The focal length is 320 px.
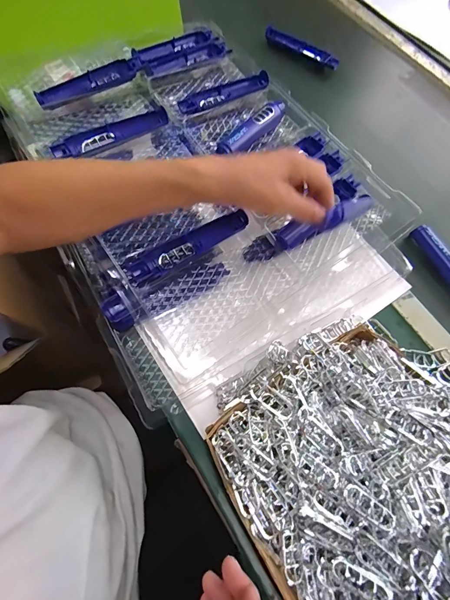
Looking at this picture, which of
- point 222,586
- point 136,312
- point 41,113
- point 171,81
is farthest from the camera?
point 171,81

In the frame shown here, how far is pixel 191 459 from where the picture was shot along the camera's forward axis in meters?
0.39

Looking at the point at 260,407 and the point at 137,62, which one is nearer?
the point at 260,407

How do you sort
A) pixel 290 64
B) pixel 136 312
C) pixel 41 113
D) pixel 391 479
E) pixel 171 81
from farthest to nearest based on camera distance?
pixel 290 64
pixel 171 81
pixel 41 113
pixel 136 312
pixel 391 479

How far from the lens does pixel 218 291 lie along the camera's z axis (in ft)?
1.44

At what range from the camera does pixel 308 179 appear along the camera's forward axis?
34.6cm

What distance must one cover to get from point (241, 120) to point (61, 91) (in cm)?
28.0

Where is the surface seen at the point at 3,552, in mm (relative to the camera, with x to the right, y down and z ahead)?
(-191, 218, 278)

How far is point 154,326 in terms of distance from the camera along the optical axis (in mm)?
417

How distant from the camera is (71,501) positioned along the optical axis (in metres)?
0.35

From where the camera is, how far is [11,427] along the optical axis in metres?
0.33

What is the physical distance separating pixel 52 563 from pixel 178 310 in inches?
11.04

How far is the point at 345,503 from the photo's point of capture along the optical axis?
32.3 centimetres

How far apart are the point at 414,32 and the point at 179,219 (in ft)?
2.54

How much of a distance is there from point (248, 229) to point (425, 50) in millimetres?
661

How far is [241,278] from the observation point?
0.45 meters

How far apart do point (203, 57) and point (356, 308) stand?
0.52m

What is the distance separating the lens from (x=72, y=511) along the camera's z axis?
0.34 m

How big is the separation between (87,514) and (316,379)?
296 mm

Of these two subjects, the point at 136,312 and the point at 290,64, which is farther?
the point at 290,64

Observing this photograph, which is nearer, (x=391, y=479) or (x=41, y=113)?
(x=391, y=479)

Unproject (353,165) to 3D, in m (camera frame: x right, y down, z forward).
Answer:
(0.200, -0.209, 0.500)

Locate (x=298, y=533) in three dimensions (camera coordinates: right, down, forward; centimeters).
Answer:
(7.4, 23.8, 32.8)
